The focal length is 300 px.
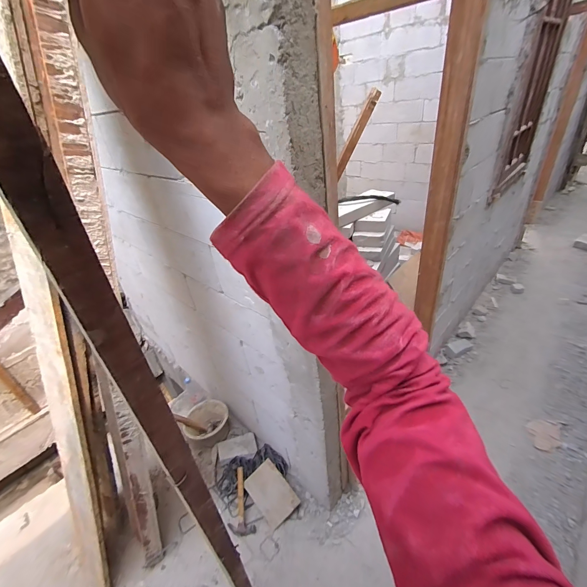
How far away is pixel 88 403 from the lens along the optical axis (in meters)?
1.055

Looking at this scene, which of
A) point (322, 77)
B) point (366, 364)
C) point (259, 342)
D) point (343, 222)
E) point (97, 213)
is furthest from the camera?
point (343, 222)

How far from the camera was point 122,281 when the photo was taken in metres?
2.162

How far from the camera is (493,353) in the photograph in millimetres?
2047

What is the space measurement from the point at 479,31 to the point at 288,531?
2.060 meters

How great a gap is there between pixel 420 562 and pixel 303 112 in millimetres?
615

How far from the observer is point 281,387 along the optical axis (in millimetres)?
1145

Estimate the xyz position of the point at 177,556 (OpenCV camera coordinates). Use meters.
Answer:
(-0.519, 1.179, 1.359)

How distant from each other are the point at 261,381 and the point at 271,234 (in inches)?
45.21

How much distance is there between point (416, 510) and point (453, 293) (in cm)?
185.9

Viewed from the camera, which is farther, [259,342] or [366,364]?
[259,342]

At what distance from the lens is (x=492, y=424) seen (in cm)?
148.0

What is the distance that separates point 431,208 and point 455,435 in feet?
4.275

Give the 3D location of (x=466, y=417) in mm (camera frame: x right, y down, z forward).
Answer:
(138, 99, 241)

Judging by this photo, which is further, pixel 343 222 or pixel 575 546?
pixel 343 222

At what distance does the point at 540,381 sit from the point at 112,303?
2146mm

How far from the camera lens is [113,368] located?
14.70 inches

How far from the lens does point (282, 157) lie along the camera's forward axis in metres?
0.586

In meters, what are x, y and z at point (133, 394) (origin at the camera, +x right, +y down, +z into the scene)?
(-0.212, 0.134, 0.402)

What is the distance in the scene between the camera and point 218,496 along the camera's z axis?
1.523 metres

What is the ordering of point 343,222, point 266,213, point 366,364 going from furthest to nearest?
1. point 343,222
2. point 366,364
3. point 266,213

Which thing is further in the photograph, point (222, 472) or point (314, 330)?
point (222, 472)

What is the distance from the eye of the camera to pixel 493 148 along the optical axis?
4.981 ft
